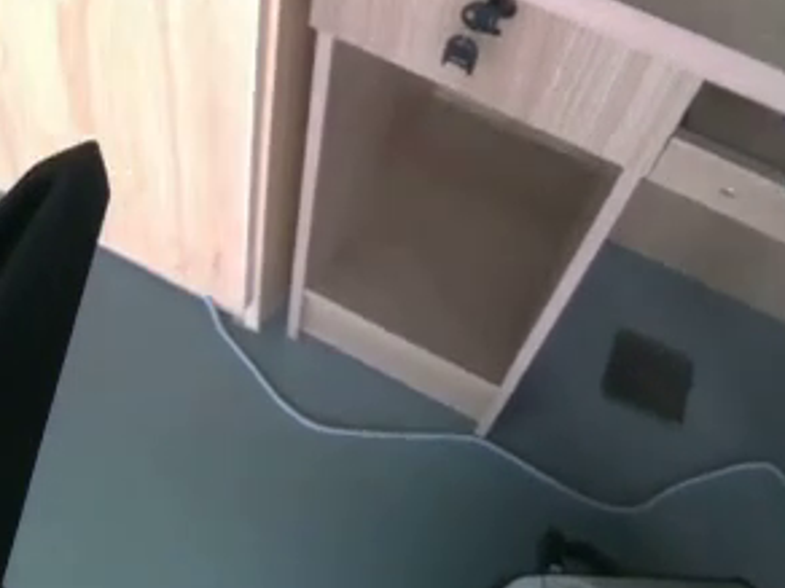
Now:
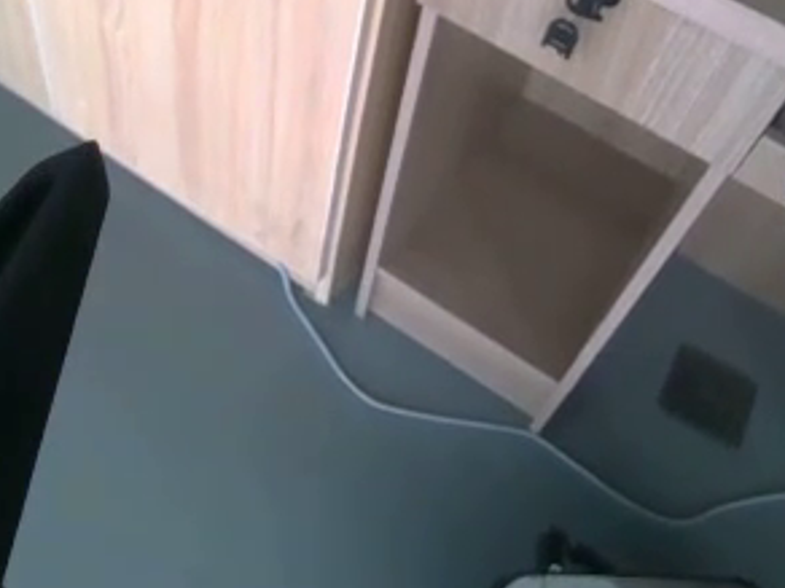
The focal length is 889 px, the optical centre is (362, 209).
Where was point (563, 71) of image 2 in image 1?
[467, 86]
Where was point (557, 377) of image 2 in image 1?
[498, 380]
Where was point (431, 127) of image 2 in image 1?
[342, 146]
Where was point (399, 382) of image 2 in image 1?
[339, 403]
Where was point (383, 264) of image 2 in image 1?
[309, 286]
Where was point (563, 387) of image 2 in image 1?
[504, 389]
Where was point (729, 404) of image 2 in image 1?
[668, 383]
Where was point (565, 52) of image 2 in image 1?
[467, 67]
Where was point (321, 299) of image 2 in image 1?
[250, 325]
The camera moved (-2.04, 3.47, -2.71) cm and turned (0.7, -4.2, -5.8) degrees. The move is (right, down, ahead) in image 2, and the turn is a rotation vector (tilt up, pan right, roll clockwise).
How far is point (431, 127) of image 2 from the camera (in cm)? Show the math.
Same point in image 1: (342, 146)
Lens distortion: small
Corrected for the turn = (342, 146) rotated by (-0.7, 4.2, 5.8) degrees = (413, 158)
Shift in y = 158 - 127 = 31 px
Pixels from centre = 158 - 209 = -51 px
Depth = (focal length × move down - pixels from centre × move ahead) / shift = (889 × 3.47 - (-51) × (-2.71)) / 31 = (3084.83 - 138.21) / 31 = 2946.62 / 31 = 95.1 cm
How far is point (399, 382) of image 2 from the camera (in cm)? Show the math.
Same point in image 1: (339, 403)
Lens distortion: small
Corrected for the turn = (339, 403) rotated by (-0.7, 4.2, 5.8) degrees = (384, 414)
Shift in y = 414 - 382 = 32 px
Pixels from centre = 414 - 209 = 205 px
Depth = (focal length × move down - pixels from centre × move ahead) / shift = (889 × 3.47 - 205 × (-2.71)) / 32 = (3084.83 - (-555.55)) / 32 = 3640.38 / 32 = 113.8 cm
